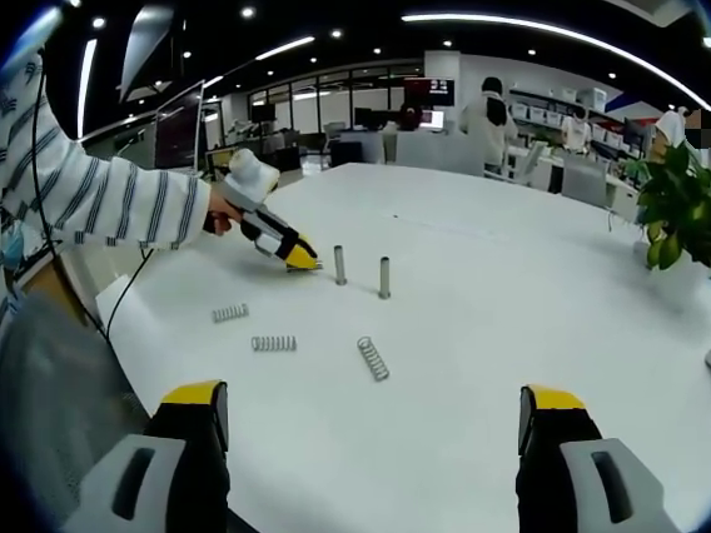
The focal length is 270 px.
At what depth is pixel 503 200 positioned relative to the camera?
718mm

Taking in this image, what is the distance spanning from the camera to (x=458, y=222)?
568 mm

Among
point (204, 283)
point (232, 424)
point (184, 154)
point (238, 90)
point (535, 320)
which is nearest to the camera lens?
point (232, 424)

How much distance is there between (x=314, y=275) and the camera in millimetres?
408

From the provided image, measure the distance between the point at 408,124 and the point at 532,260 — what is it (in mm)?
1862

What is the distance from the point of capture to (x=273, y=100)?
545.6 cm

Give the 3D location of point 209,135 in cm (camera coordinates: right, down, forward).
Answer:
(-338.6, -301.5, 491.2)

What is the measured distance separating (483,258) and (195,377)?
18.56 inches

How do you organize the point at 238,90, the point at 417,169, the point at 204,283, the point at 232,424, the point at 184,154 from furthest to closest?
the point at 238,90 → the point at 417,169 → the point at 184,154 → the point at 204,283 → the point at 232,424

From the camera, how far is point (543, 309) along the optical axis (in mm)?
304

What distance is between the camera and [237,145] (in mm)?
4437

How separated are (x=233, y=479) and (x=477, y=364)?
0.26 meters

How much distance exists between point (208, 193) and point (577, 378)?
532 mm

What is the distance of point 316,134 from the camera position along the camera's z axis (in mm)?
5389

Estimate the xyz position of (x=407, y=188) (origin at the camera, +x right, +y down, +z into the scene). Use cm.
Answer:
(16.6, -25.3, 81.9)

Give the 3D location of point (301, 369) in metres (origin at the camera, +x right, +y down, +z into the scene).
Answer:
(-0.058, 0.107, 0.259)

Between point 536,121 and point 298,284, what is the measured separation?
5.71 m

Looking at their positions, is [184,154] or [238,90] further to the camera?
[238,90]

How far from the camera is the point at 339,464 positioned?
17.1 centimetres

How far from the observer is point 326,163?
4.80 meters

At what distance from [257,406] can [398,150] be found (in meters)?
1.30

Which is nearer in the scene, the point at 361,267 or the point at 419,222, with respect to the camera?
the point at 361,267

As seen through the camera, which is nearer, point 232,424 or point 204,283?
point 232,424
